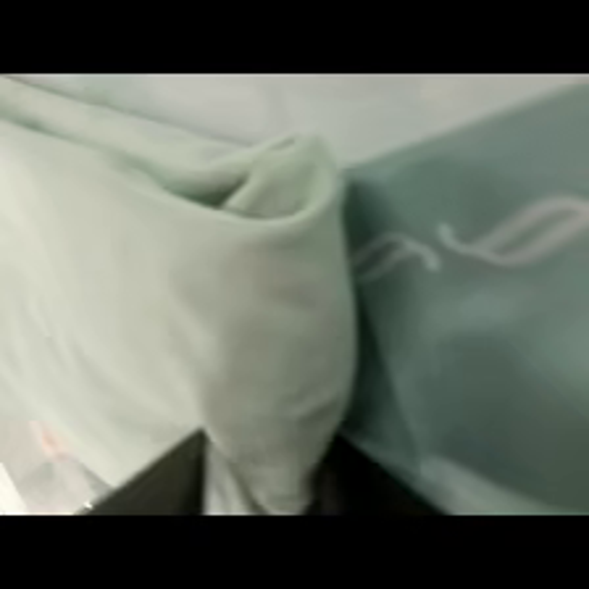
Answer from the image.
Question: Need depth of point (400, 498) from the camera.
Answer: It's roughly 14 cm from the lens.

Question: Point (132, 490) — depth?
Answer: Point (132, 490) sits about 14 cm away.

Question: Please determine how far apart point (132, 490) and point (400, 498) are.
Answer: Estimated: 6 cm.

